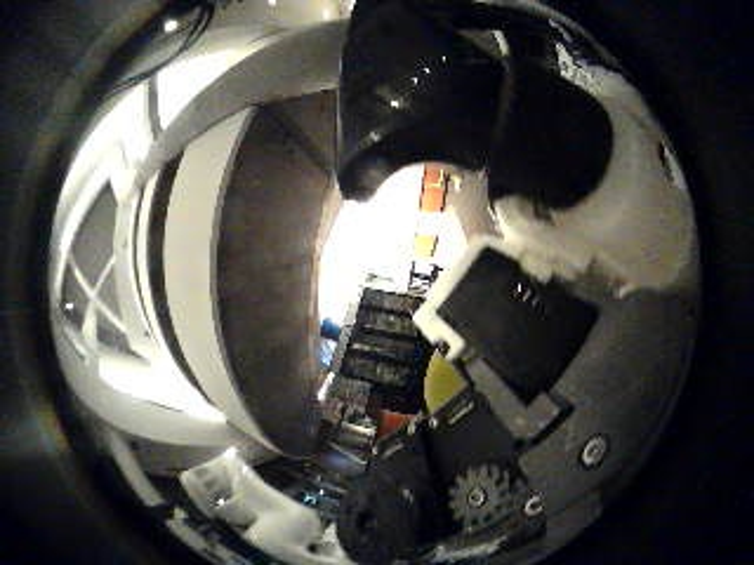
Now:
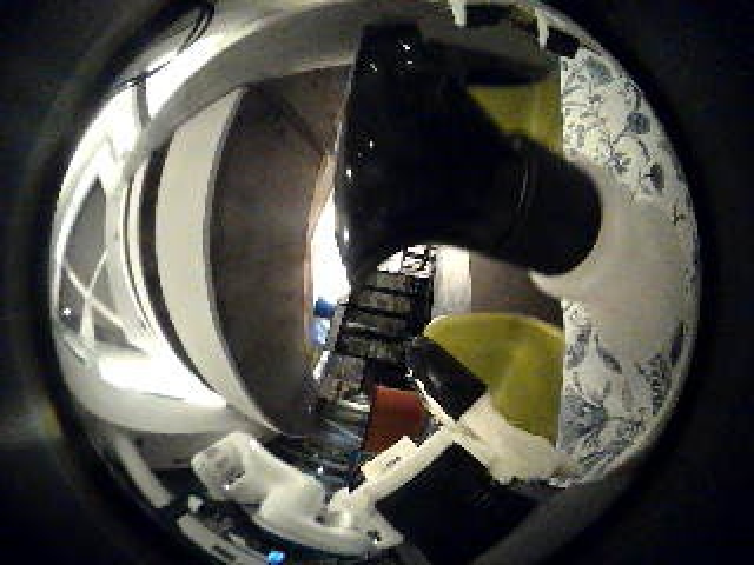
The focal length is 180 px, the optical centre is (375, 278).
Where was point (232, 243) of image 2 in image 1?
[238, 259]
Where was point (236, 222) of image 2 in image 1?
[244, 238]
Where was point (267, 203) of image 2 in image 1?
[275, 221]
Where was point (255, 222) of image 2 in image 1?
[263, 239]
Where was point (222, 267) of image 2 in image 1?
[228, 282]
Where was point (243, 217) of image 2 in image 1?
[251, 234]
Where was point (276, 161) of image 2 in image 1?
[286, 179]
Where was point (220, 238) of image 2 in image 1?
[227, 254]
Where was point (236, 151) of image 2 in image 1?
[246, 167]
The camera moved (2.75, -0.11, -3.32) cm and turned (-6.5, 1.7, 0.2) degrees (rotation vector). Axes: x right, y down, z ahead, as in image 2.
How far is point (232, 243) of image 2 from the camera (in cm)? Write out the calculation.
Same point in image 1: (238, 259)
Lens distortion: too large to triangulate
Depth by eye ≈ 121.5 cm
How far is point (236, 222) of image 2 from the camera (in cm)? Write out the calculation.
Same point in image 1: (244, 238)
Lens distortion: too large to triangulate
Depth by eye ≈ 120.3 cm
